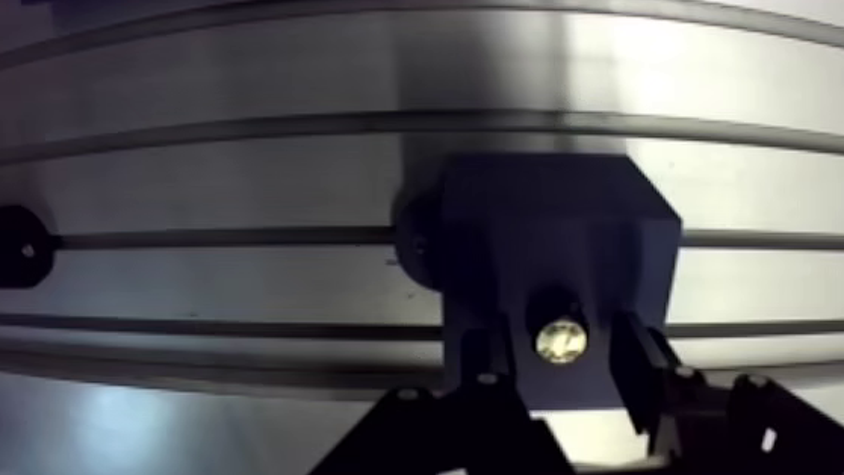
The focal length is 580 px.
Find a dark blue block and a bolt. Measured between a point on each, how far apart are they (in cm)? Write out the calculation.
Dark blue block: pixel (555, 238), depth ≈ 17.0 cm
Bolt: pixel (560, 342), depth ≈ 17.7 cm
Offset in the image plane ≈ 3.2 cm
Depth offset = 17.7 - 17.0 = 0.7 cm
Straight-line distance = √(offset in the image plane² + depth offset²) = √(3.2² + 0.7²) = 3.3 cm
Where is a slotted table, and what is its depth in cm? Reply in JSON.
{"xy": [758, 96], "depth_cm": 21.3}
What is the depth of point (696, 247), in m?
0.25
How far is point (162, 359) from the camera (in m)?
0.28
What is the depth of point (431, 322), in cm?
26.9
